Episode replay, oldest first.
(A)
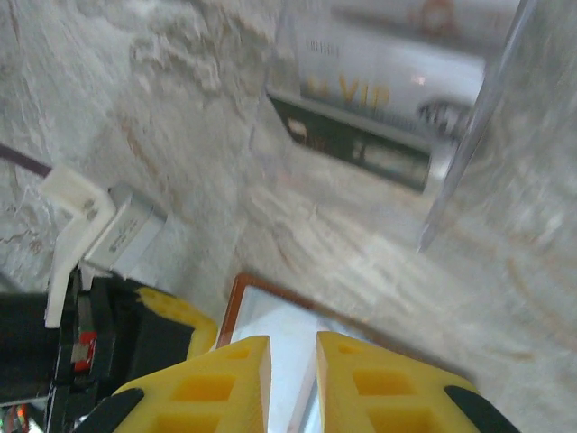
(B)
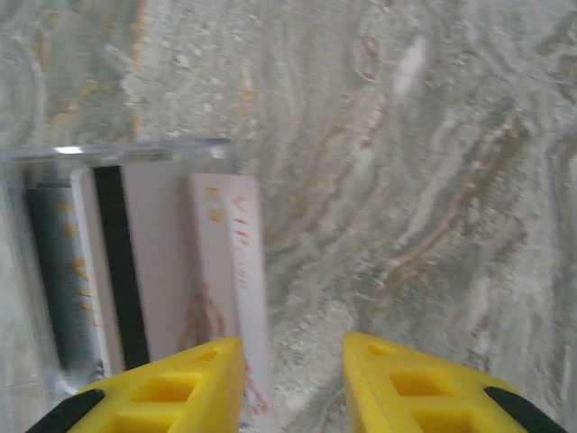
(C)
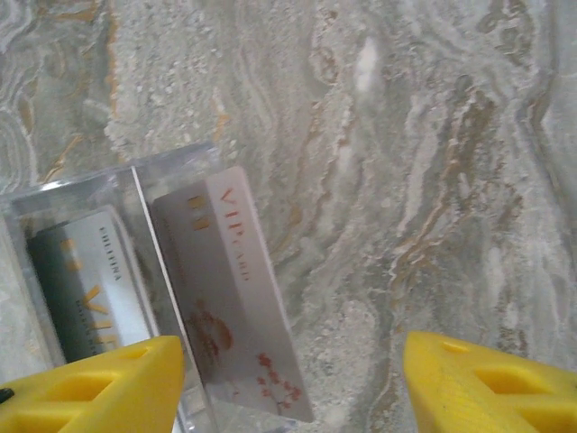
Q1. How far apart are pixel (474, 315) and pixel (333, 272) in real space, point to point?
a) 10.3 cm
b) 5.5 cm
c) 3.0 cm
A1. a

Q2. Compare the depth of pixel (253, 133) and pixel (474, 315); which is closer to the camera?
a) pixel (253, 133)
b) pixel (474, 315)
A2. a

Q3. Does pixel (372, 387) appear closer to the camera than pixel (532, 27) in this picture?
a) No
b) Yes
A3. b

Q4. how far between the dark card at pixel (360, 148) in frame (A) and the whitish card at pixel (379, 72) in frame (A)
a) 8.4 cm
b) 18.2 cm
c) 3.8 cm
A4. c

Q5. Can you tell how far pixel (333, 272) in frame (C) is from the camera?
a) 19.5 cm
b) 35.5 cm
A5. a

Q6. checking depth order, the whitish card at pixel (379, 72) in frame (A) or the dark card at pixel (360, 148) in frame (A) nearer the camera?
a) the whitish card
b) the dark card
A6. a

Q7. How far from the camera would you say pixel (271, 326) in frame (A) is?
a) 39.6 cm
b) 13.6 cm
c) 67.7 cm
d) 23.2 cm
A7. d

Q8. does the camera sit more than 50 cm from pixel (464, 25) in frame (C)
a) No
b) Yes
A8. a

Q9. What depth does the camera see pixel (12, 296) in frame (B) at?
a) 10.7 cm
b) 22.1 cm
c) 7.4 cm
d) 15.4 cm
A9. d

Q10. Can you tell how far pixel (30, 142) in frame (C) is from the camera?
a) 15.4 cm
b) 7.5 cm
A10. a

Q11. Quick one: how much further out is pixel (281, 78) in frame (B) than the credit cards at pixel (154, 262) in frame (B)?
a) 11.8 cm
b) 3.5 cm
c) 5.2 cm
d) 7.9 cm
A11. c

